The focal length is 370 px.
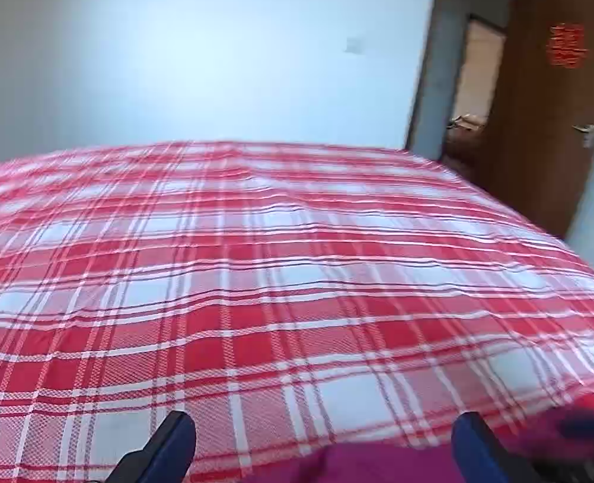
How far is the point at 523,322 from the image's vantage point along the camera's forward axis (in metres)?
0.343

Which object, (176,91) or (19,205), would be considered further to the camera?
(176,91)

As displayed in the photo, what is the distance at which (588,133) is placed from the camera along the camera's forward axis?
1575 millimetres

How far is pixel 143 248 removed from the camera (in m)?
0.411

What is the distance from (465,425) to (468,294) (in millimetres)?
329

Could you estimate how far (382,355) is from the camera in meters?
0.275

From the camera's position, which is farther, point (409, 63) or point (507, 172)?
point (507, 172)

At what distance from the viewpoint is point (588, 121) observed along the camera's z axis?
5.105ft

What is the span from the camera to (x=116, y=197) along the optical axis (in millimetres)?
558

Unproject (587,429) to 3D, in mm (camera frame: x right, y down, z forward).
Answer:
(208, 122, 172)

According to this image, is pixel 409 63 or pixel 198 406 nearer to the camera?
pixel 198 406

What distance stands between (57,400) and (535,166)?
8.436ft

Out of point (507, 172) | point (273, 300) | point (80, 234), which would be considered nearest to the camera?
point (273, 300)

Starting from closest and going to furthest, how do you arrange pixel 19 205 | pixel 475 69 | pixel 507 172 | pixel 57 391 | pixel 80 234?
pixel 57 391
pixel 80 234
pixel 19 205
pixel 507 172
pixel 475 69

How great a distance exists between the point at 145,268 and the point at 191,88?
5.413 ft

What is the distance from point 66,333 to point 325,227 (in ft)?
1.145

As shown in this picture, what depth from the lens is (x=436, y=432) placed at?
0.210 meters

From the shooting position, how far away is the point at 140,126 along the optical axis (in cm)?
173.6

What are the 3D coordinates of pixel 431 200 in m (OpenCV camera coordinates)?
(0.262, -0.088, 0.689)

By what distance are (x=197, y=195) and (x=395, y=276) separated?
34.8 cm

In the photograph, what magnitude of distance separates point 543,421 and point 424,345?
4.87 inches

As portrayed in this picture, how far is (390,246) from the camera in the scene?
471 millimetres

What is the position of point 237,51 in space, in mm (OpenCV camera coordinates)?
(-319, -1011, 1718)
